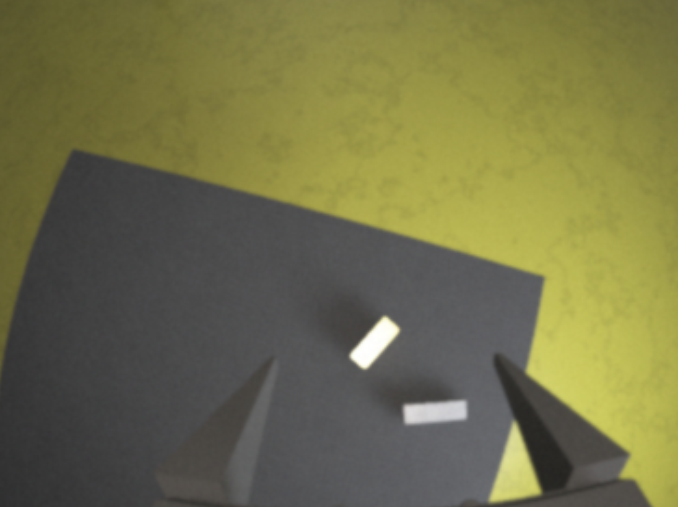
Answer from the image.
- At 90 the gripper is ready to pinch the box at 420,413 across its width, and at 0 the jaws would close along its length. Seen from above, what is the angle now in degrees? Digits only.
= 1
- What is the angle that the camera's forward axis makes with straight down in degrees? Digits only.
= 13
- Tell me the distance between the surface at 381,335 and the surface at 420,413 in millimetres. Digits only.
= 120
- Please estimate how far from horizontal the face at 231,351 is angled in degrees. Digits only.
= 0
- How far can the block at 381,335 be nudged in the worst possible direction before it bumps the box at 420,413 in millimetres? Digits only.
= 74
